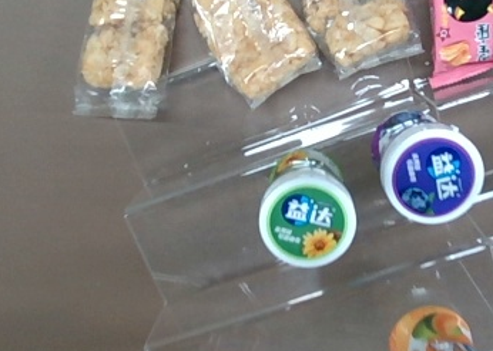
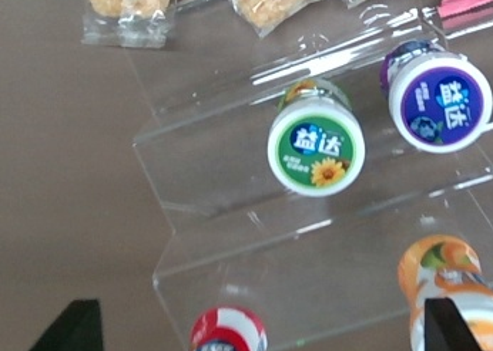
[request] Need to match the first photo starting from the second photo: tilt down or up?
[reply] up
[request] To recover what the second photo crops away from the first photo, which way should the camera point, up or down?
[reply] up
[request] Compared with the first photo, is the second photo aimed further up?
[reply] no
